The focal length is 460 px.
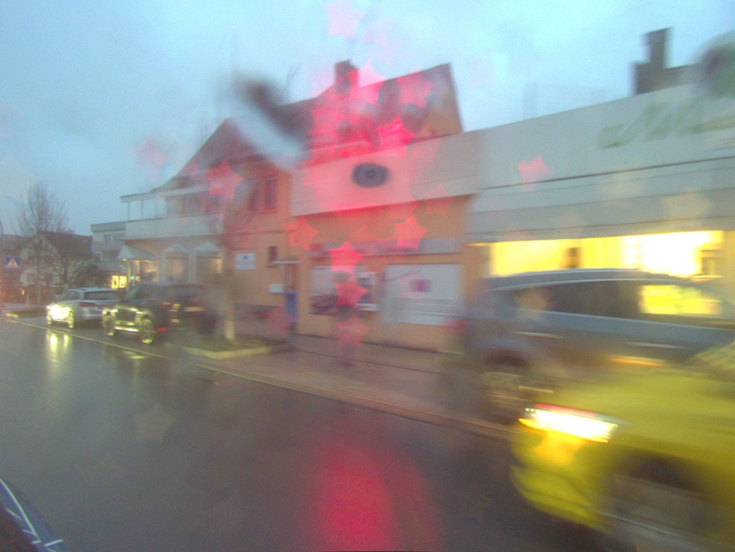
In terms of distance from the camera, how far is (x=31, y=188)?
963 inches

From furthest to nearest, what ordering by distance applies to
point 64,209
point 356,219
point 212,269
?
point 64,209, point 212,269, point 356,219

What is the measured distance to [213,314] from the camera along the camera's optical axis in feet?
41.4

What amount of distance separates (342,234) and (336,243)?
322 mm

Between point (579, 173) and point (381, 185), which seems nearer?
point (579, 173)

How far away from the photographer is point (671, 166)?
25.4ft

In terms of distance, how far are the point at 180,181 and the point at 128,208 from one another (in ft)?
12.7

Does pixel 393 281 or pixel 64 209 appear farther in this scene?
pixel 64 209

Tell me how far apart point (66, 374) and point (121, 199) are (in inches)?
813

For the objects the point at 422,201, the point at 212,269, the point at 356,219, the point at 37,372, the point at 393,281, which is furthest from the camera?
the point at 212,269

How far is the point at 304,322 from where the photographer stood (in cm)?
1440

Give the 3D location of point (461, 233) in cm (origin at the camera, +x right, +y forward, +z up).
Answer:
(222, 1071, 96)

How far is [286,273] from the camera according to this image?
65.2 feet

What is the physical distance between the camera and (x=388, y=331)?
12.1 meters

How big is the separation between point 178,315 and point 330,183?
5.50 m

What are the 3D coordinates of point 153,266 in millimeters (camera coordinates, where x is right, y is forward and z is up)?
(-13062, 28373, 573)

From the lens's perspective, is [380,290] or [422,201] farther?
[380,290]

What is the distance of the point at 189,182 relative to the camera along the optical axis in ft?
79.5

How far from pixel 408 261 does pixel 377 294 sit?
1.20 meters

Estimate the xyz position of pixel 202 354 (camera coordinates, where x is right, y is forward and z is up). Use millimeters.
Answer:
(-3615, 10195, -1672)

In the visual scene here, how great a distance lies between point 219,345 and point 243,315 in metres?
10.6

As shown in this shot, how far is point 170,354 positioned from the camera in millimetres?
10901

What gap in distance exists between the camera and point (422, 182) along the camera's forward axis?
11.3 m
